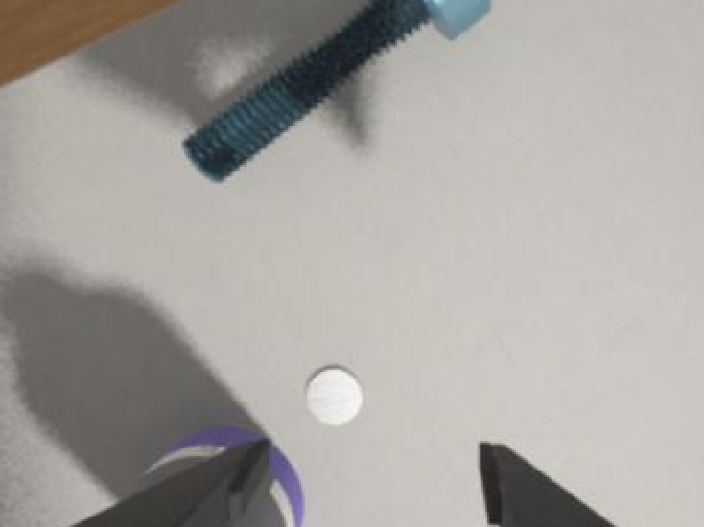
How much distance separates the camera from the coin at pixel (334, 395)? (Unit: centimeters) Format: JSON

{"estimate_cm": 22.6}

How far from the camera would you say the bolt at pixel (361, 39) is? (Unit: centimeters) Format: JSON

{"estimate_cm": 17.9}

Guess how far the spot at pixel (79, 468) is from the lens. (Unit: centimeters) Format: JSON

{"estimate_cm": 24.9}

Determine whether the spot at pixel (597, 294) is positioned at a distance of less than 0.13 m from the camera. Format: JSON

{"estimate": false}

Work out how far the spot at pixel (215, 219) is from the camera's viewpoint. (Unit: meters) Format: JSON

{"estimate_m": 0.223}

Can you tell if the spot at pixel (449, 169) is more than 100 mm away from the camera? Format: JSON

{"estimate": true}

